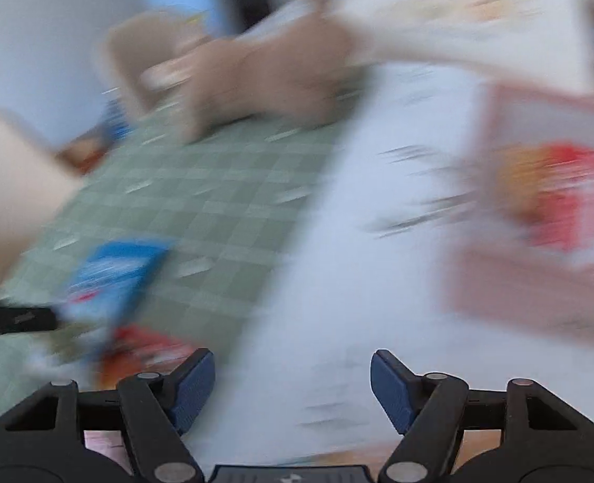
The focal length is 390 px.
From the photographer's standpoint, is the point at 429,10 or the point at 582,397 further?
the point at 429,10

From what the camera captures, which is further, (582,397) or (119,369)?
(119,369)

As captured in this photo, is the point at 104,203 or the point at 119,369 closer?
the point at 119,369

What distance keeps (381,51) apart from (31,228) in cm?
109.5

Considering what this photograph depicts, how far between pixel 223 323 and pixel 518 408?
22.7cm

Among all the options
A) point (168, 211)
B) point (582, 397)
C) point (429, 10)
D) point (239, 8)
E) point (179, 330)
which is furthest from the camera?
point (239, 8)

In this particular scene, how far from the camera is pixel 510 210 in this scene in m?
0.252

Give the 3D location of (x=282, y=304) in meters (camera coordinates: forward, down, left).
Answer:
(0.273, 0.044, 0.010)

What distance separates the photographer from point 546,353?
198mm

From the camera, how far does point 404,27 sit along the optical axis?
0.452 meters

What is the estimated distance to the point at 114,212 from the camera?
411mm

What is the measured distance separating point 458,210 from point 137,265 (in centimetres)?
26.6

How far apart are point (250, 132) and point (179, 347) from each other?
0.915 feet

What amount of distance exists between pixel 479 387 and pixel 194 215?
0.941 ft

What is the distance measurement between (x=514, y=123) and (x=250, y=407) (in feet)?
1.019

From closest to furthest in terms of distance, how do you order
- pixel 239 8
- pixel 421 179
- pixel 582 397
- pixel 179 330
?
pixel 582 397 → pixel 179 330 → pixel 421 179 → pixel 239 8

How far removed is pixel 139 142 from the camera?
520 mm

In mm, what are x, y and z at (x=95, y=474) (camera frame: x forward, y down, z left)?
(49, 37, 32)

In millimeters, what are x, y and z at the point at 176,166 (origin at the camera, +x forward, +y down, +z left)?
(441, -89, 140)

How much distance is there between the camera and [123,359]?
0.863 ft

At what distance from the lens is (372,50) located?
0.490 m

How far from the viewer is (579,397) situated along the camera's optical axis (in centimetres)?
17.3

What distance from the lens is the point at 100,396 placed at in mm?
80
